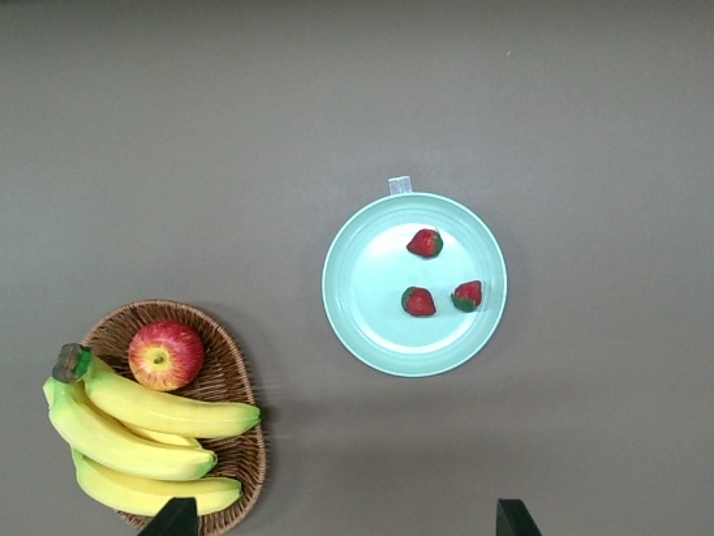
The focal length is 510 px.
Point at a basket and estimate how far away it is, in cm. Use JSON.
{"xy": [236, 372], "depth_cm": 56.0}
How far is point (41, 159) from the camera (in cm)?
58.4
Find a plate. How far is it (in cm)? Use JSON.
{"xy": [370, 279], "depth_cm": 56.3}
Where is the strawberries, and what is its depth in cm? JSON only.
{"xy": [416, 300], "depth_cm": 53.3}
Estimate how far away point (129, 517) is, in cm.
57.4
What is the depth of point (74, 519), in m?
0.616
